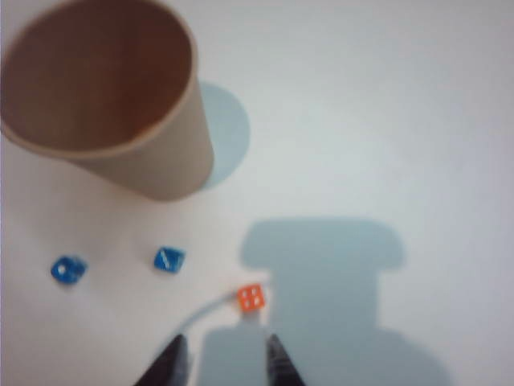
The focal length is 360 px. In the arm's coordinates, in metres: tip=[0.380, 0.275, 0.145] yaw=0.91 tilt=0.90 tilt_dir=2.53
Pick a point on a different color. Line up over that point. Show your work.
Different color: pixel (251, 299)
Spot straight below the gripper: (256, 330)
Gap right in the picture ≈ -0.002 m
Gap up in the picture ≈ 0.015 m
Picture right, in the arm's axes = (cos(yaw), sin(yaw)) = (cos(0.91), sin(0.91)) = (0.614, 0.790)
Picture up, in the arm's axes = (-sin(yaw), cos(yaw)) = (-0.790, 0.614)
Move = gap right × picture right + gap up × picture up = -0.002 × (0.614, 0.790) + 0.015 × (-0.790, 0.614) = (-0.013, 0.008) m
New position = tip + move = (0.380, 0.275) + (-0.013, 0.008) = (0.367, 0.283) m
Length of the move = √((-0.013)² + 0.008²) = 0.015 m
Already lined up (within 0.02 m)? 0.015 < 0.02, so yes
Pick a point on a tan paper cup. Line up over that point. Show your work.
Tan paper cup: pixel (112, 104)
Spot straight below the gripper: (256, 330)
Gap right in the picture ≈ -0.077 m
Gap up in the picture ≈ 0.111 m
Picture right, in the arm's axes = (cos(yaw), sin(yaw)) = (cos(0.91), sin(0.91)) = (0.614, 0.790)
Picture up, in the arm's axes = (-sin(yaw), cos(yaw)) = (-0.790, 0.614)
Move = gap right × picture right + gap up × picture up = -0.077 × (0.614, 0.790) + 0.111 × (-0.790, 0.614) = (-0.135, 0.007) m
New position = tip + move = (0.380, 0.275) + (-0.135, 0.007) = (0.245, 0.282) m
Length of the move = √((-0.135)² + 0.007²) = 0.135 m
Already lined up (within 0.02 m)? 0.135 ≥ 0.02, so no
